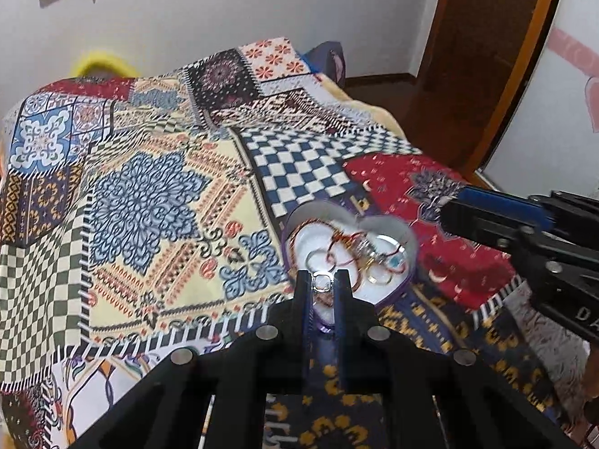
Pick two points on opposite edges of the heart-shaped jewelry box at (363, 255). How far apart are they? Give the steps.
True size ≈ 9.8 cm
Opposite edges: (282, 233), (415, 269)
Size in pixels = √((415 − 282)² + (269 − 233)²) = 138 px
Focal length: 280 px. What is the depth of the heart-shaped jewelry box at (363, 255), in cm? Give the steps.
Depth = focal length × true size ÷ size in pixels = 280 × 9.8 ÷ 138 = 19.9 cm
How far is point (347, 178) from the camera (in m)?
0.281
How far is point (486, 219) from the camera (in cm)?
11.9
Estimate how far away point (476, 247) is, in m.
0.232
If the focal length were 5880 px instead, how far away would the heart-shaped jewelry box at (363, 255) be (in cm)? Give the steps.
Depth = focal length × true size ÷ size in pixels = 5880 × 9.8 ÷ 138 = 417.6 cm
